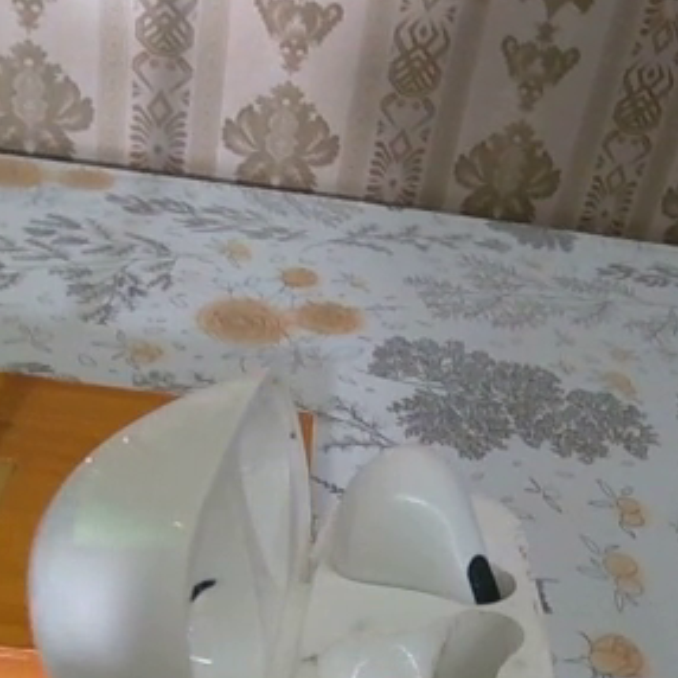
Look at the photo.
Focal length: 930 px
The camera sees the earbud at a depth of 7.9cm.
The true width of the earbud is 1.2cm.
The earbud @ x=406, y=522 and the lid @ x=169, y=558 sit about 2.6cm from each other.
